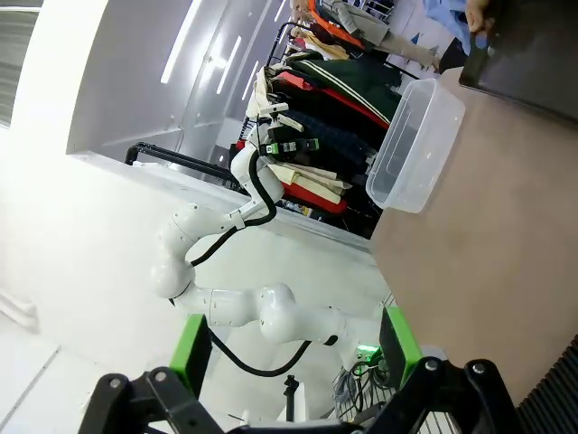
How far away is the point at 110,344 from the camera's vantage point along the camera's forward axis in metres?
2.345

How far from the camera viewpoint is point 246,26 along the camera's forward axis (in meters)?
4.838

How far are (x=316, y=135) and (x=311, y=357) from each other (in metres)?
1.360

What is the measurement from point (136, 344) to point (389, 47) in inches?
137.19

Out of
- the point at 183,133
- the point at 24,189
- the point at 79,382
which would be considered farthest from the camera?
the point at 183,133

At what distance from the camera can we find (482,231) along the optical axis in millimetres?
492

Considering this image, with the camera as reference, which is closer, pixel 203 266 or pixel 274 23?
pixel 203 266

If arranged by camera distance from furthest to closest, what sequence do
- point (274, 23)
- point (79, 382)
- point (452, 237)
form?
point (274, 23), point (79, 382), point (452, 237)

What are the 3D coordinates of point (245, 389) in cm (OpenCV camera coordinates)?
(-35.4, 129.5, 235.5)

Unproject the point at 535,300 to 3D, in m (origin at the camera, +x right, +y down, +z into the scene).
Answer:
(0.318, 0.097, 0.330)

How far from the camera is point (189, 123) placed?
434.2 cm

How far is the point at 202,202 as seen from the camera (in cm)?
197.2

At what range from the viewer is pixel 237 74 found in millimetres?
5884

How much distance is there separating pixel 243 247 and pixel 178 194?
52.4 cm

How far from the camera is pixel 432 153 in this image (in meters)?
0.664

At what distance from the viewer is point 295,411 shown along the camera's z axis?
3.718ft

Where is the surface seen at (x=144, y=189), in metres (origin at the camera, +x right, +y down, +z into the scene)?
(-0.909, -0.228, 1.889)

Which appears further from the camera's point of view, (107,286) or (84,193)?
(107,286)

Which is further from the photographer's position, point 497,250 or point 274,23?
point 274,23

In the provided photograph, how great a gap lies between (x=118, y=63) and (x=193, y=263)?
1900 millimetres

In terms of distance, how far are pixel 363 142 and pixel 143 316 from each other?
195.7 centimetres

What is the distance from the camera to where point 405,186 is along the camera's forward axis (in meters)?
0.686

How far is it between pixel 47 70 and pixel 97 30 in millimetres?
467
